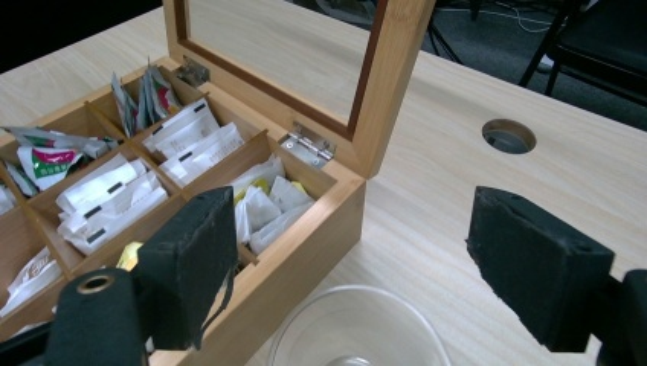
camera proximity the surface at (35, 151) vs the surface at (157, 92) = surface at (35, 151)
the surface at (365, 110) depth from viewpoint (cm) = 19
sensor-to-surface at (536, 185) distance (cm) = 28
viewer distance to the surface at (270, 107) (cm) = 24
